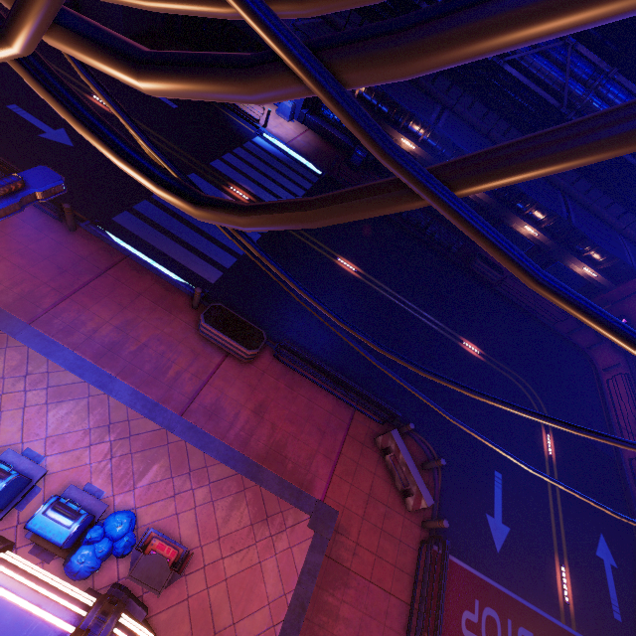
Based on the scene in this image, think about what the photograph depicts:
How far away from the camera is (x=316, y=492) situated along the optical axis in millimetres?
9773

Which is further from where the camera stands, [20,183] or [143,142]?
[20,183]

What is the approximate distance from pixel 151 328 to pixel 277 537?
7346 millimetres

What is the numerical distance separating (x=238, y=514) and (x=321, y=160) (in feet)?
65.7

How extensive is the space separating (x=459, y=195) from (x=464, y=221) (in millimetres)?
324

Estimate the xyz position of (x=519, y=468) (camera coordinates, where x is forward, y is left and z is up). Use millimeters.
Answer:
(13867, -8775, -6565)

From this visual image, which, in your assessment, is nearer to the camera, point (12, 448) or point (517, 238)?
point (12, 448)

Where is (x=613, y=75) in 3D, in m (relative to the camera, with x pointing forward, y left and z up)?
(14.65, -13.62, 11.19)

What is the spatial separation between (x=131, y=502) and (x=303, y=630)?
17.5 ft

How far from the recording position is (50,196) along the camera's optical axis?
9.75 feet

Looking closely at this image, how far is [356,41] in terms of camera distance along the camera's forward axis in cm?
121

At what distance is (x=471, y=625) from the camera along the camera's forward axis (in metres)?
9.73

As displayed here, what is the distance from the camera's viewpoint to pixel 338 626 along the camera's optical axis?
824cm

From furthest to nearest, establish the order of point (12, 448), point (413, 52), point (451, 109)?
1. point (451, 109)
2. point (12, 448)
3. point (413, 52)

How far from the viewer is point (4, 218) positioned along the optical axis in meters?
2.69

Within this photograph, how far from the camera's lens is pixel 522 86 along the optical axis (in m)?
17.1

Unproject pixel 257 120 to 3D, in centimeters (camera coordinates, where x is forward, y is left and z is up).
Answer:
(2022, 382, 1254)

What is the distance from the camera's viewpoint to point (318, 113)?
880 inches

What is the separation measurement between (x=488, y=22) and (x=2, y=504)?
1036 cm

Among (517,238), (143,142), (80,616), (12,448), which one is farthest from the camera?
(517,238)

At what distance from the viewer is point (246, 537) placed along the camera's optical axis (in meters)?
8.46

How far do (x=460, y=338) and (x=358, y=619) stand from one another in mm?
12878
